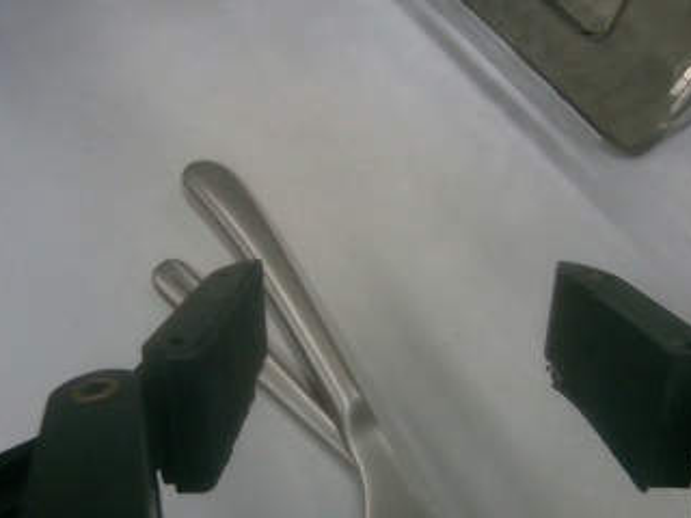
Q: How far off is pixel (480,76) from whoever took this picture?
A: about 19.7 cm
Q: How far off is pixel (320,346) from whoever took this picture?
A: about 15.2 cm
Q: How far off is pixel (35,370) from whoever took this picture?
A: about 15.8 cm
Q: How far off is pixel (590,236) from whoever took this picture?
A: about 16.7 cm
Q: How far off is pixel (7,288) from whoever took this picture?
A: about 17.1 cm
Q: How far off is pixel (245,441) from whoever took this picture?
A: about 14.6 cm
